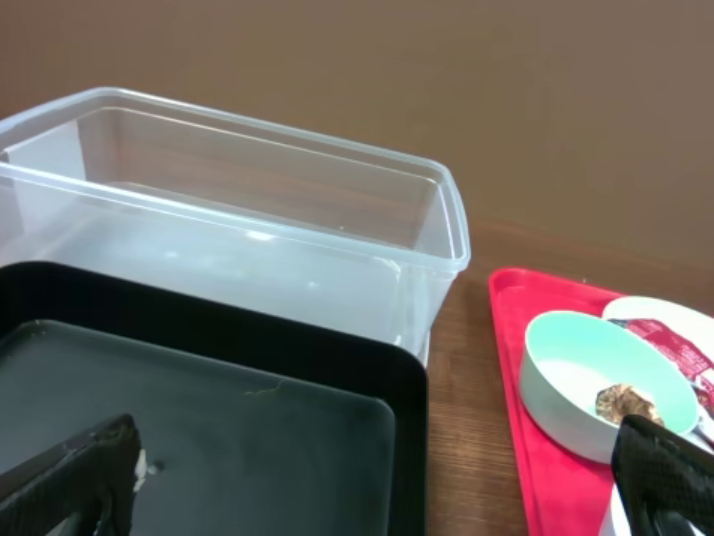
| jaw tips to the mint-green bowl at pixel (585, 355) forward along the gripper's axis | 24.3 cm |
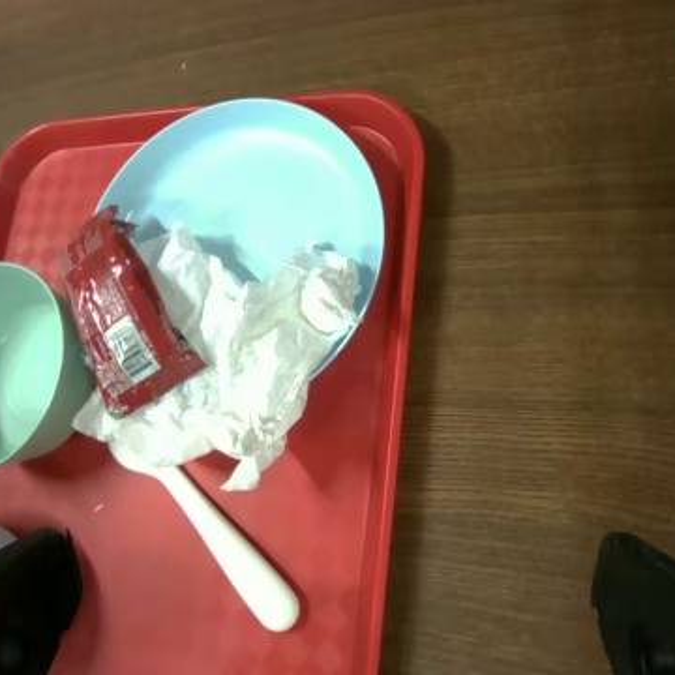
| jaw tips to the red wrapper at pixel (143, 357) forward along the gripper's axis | 20.5 cm |
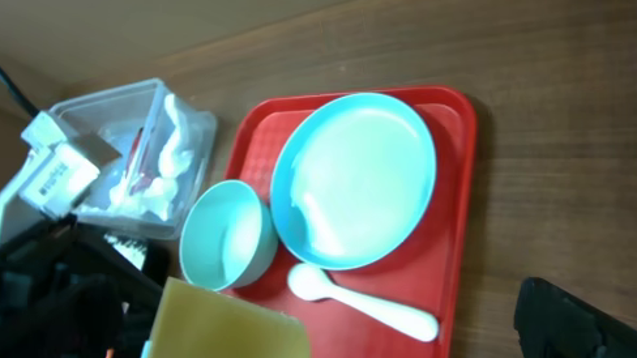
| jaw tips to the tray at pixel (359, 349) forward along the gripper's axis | 18.6 cm |
